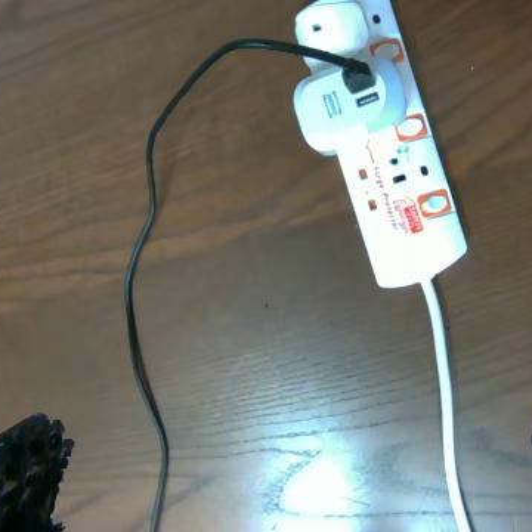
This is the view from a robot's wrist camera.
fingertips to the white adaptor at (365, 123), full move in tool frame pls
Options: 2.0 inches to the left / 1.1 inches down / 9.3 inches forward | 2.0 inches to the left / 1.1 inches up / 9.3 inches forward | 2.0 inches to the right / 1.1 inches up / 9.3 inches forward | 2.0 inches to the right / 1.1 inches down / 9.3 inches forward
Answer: 2.0 inches to the right / 1.1 inches up / 9.3 inches forward
